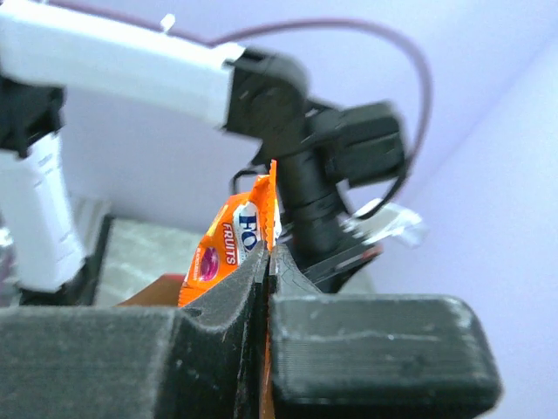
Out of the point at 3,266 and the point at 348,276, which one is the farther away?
the point at 3,266
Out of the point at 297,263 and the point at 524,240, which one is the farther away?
the point at 524,240
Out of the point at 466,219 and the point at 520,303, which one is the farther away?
the point at 466,219
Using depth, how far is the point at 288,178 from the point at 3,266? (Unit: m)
roughly 0.495 m
